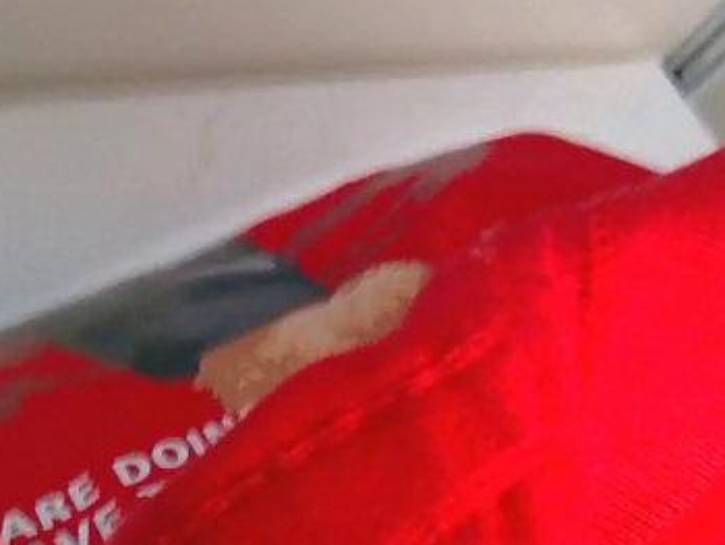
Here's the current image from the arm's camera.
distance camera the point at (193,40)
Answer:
~42.4 centimetres
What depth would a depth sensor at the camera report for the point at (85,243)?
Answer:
~36.8 centimetres
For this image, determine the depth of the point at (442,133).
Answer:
~51.9 centimetres
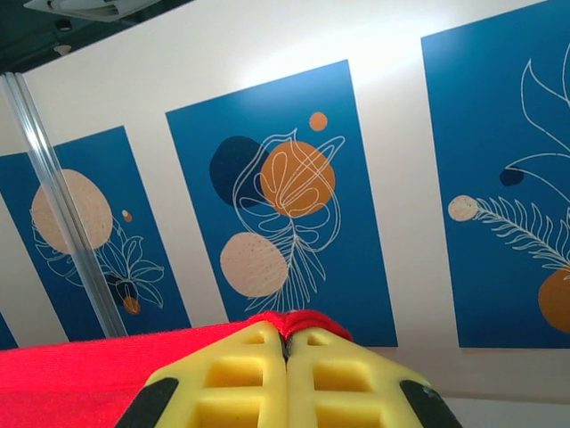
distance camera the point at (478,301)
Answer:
~69.2 centimetres
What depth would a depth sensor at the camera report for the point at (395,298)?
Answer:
~74.5 centimetres
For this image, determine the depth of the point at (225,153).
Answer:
~76.5 centimetres
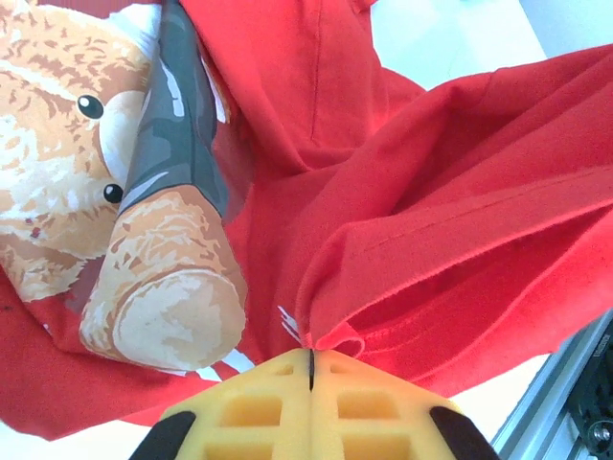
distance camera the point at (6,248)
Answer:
~13.1 centimetres
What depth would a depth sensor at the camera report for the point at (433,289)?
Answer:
~11.6 centimetres
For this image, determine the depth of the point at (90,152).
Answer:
~15.5 centimetres
